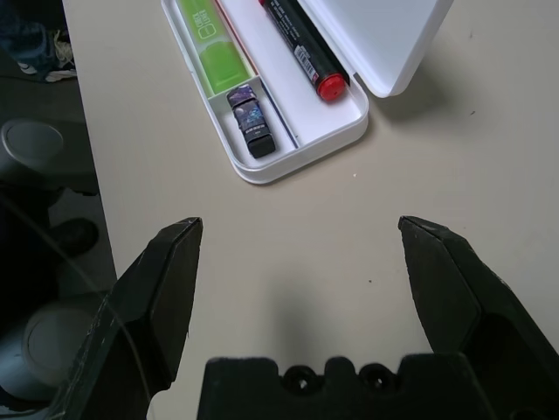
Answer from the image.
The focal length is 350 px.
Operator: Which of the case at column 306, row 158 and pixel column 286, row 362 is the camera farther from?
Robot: The case at column 306, row 158, I'd say.
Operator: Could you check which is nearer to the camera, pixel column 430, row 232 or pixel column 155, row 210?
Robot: Pixel column 430, row 232, it seems.
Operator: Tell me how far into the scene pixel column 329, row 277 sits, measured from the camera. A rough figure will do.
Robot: The depth is 177 millimeters.
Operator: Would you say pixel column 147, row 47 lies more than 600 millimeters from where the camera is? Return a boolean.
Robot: False
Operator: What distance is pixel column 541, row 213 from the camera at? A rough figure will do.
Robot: It's roughly 170 millimeters from the lens.
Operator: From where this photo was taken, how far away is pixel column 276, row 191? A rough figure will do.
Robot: Looks like 200 millimeters.
